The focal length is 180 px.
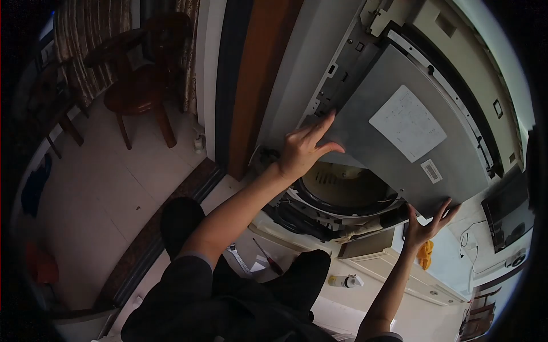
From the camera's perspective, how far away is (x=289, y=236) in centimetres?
81.1

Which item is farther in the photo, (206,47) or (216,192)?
(216,192)

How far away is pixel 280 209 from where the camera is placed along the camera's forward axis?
814 mm

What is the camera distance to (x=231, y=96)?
20.77 inches

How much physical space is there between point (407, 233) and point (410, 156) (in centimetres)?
21.1

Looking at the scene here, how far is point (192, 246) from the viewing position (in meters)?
0.263

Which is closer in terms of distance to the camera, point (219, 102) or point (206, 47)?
point (206, 47)

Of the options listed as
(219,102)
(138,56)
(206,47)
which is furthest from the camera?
(138,56)

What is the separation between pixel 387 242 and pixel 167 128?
4.241 feet

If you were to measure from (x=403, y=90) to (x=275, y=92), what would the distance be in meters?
0.618

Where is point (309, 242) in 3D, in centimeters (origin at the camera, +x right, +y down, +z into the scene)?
(18.9, 37.0, 81.9)

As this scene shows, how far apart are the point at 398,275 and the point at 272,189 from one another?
14.82 inches

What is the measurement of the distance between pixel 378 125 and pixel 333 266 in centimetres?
88.0

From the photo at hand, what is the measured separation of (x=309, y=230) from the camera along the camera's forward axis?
2.672 ft

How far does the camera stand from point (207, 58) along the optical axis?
0.465 meters

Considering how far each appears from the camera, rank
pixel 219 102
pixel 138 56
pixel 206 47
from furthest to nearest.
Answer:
pixel 138 56
pixel 219 102
pixel 206 47

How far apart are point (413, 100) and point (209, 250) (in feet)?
1.330

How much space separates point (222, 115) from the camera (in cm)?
62.0

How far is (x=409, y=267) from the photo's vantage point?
27.9 cm

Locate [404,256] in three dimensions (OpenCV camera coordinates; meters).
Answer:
(0.316, 0.207, 0.291)

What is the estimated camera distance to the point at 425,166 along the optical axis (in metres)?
0.228

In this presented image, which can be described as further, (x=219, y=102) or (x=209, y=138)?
(x=209, y=138)

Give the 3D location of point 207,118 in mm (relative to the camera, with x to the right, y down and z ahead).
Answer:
(-284, -226, 709)
